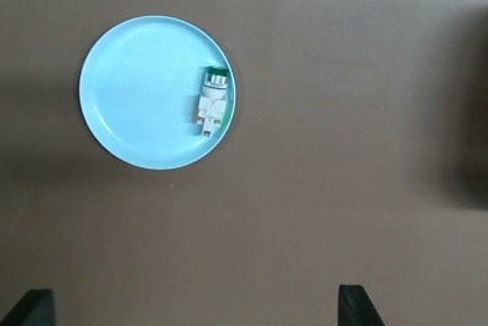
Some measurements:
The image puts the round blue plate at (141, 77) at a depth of 577 mm.
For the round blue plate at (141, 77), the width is 186 mm.
